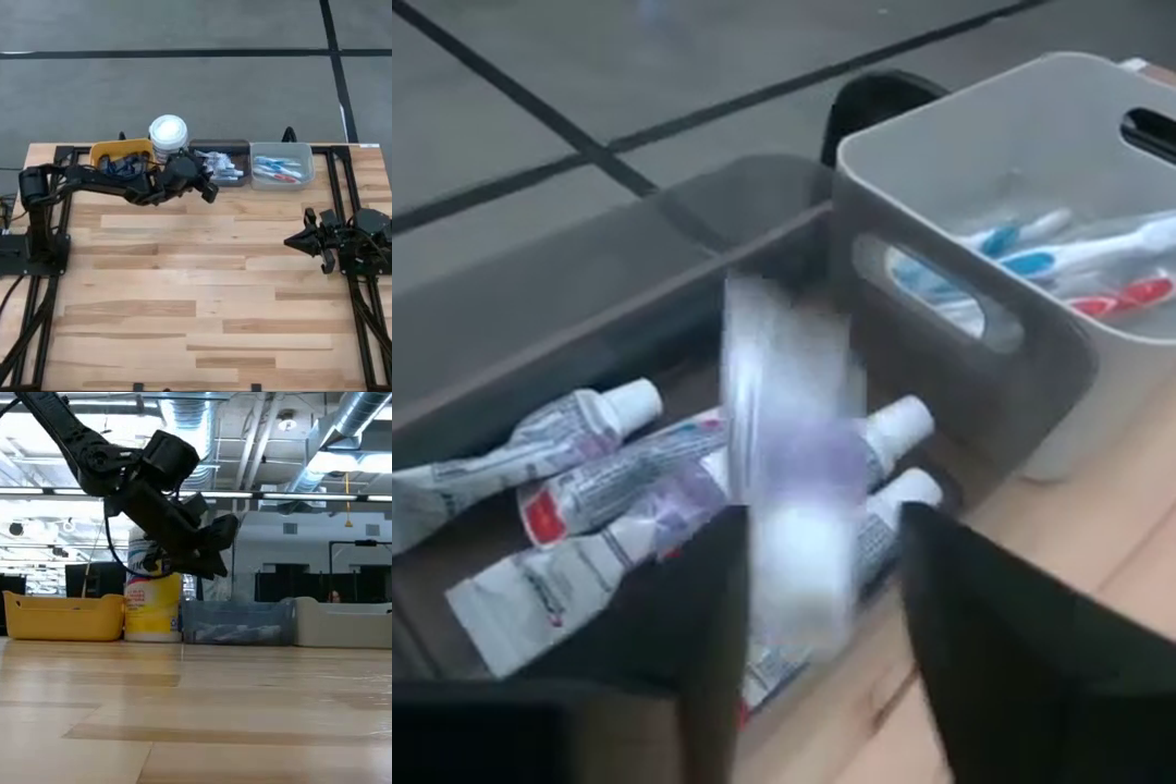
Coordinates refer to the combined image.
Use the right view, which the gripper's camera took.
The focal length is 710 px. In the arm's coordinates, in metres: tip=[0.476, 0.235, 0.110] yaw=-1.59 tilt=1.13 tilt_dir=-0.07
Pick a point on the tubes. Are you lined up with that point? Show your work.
Tubes: at (578, 490)
Spot straight below the gripper: (809, 606)
Gap right in the image ≈ -0.059 m
Gap up in the image ≈ 0.069 m
Image right, in the arm's axes = (cos(yaw), sin(yaw)) = (cos(-1.59), sin(-1.59)) = (-0.019, -1.000)
Image up, in the arm's axes = (-sin(yaw), cos(yaw)) = (1.000, -0.019)
Move = gap right × image right + gap up × image up = -0.059 × (-0.019, -1.000) + 0.069 × (1.000, -0.019) = (0.070, 0.058) m
Goal = tip + move = (0.476, 0.235) + (0.070, 0.058) = (0.546, 0.293) m
Distance to move = √(0.070² + 0.058²) = 0.091 m
Lined up (within 0.02 m)? 0.091 ≥ 0.02, so no
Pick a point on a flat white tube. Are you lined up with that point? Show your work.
Flat white tube: at (791, 471)
Spot straight below the gripper: (809, 606)
Gap right in the image ≈ -0.003 m
Gap up in the image ≈ 0.028 m
Image right, in the arm's axes = (cos(yaw), sin(yaw)) = (cos(-1.59), sin(-1.59)) = (-0.019, -1.000)
Image up, in the arm's axes = (-sin(yaw), cos(yaw)) = (1.000, -0.019)
Move = gap right × image right + gap up × image up = -0.003 × (-0.019, -1.000) + 0.028 × (1.000, -0.019) = (0.028, 0.002) m
Goal = tip + move = (0.476, 0.235) + (0.028, 0.002) = (0.504, 0.237) m
Distance to move = √(0.028² + 0.002²) = 0.028 m
Lined up (within 0.02 m)? 0.028 ≥ 0.02, so no
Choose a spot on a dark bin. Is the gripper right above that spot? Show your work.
Dark bin: at (480, 347)
Spot straight below the gripper: (809, 606)
Gap right in the image ≈ -0.101 m
Gap up in the image ≈ 0.119 m
Image right, in the arm's axes = (cos(yaw), sin(yaw)) = (cos(-1.59), sin(-1.59)) = (-0.019, -1.000)
Image up, in the arm's axes = (-sin(yaw), cos(yaw)) = (1.000, -0.019)
Move = gap right × image right + gap up × image up = -0.101 × (-0.019, -1.000) + 0.119 × (1.000, -0.019) = (0.121, 0.099) m
Goal = tip + move = (0.476, 0.235) + (0.121, 0.099) = (0.597, 0.334) m
Distance to move = √(0.121² + 0.099²) = 0.156 m
Lined up (within 0.02 m)? 0.156 ≥ 0.02, so no
